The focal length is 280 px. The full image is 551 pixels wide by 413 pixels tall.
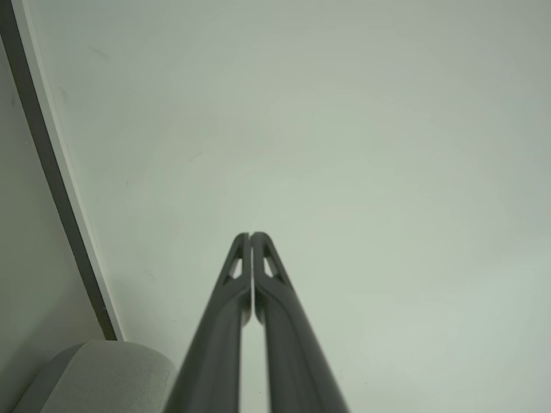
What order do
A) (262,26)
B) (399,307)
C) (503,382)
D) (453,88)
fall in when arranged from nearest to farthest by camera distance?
(262,26)
(453,88)
(399,307)
(503,382)

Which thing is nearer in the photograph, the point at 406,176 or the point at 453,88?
the point at 453,88

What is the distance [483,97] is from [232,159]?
53.9 cm

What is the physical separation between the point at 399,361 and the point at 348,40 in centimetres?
100.7

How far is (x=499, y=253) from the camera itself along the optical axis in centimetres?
79.1

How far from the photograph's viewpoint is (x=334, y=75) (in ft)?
1.895

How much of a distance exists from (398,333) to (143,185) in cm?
89.8

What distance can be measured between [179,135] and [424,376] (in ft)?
3.858

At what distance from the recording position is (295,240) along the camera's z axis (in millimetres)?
743

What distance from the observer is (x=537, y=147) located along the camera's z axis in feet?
2.189

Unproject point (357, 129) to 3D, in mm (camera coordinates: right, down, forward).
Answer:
(174, -166, 628)

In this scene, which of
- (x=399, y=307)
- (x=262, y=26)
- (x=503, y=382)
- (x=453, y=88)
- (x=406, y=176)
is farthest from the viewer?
(x=503, y=382)

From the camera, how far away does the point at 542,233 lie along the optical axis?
76.8cm

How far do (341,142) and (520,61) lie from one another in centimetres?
37.3

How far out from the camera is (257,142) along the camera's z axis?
2.043ft

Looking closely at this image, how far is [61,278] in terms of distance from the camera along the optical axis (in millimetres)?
660

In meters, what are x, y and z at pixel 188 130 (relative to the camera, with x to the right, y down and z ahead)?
(-0.188, -0.166, 0.597)

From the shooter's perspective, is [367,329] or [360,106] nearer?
[360,106]

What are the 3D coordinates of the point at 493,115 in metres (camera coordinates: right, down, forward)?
(0.461, -0.194, 0.632)

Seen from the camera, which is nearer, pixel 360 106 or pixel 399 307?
pixel 360 106

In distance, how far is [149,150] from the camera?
1.994ft

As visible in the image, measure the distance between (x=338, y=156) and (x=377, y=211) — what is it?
0.591ft

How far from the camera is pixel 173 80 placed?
55.1 centimetres
